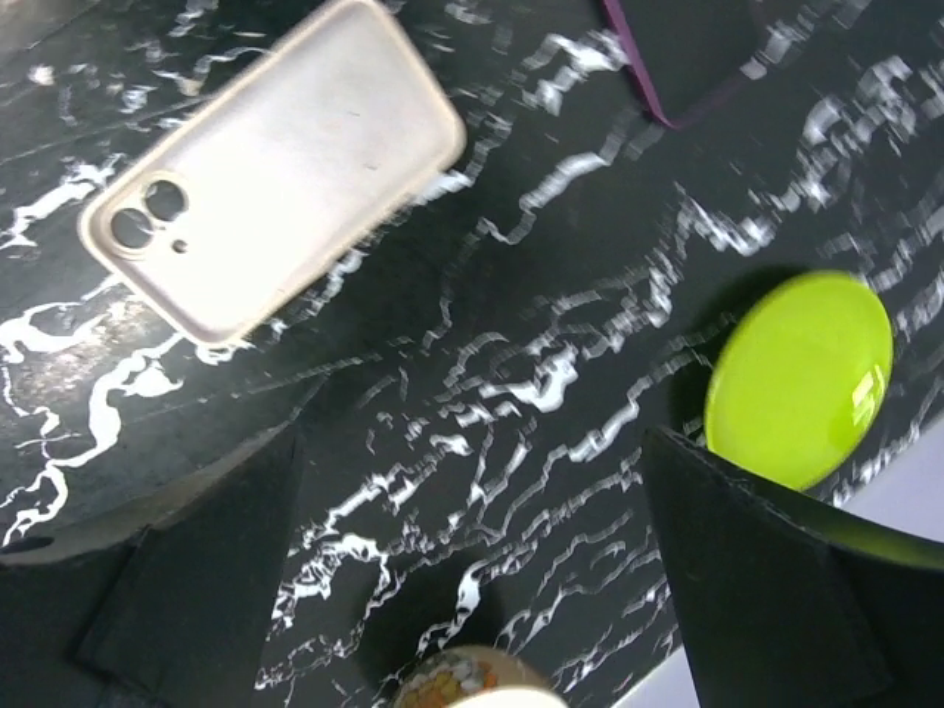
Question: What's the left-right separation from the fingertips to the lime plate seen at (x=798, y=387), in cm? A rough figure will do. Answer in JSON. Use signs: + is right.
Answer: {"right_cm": 22}

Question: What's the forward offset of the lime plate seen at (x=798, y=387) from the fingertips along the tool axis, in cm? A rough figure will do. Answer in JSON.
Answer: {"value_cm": 15}

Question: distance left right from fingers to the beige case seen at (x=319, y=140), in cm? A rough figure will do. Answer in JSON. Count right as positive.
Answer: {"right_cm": -7}

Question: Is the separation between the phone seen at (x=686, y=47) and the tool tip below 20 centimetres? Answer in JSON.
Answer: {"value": false}

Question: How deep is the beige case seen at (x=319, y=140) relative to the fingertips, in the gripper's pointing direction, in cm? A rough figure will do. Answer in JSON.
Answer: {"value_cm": 15}

